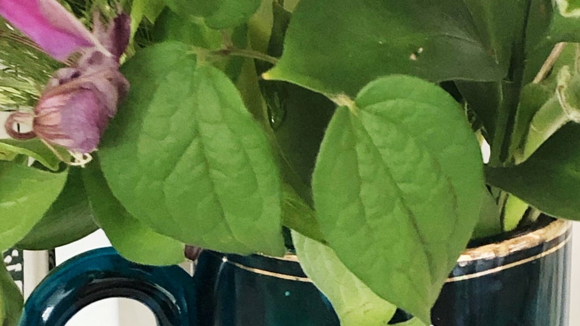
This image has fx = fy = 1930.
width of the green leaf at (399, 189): 44 mm.
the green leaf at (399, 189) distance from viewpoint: 369 mm.
